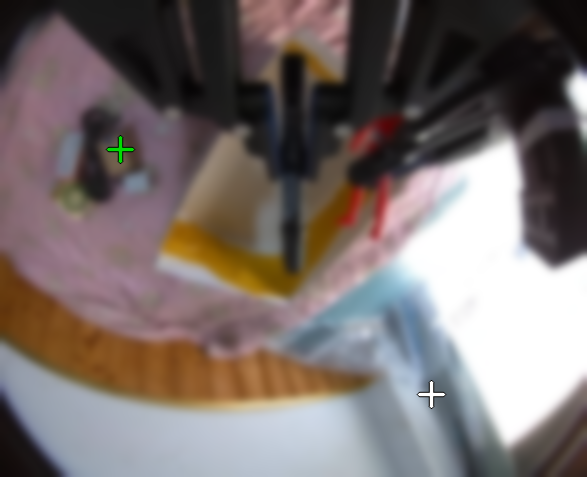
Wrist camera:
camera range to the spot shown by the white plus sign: 703 millimetres.
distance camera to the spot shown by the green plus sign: 208 millimetres.
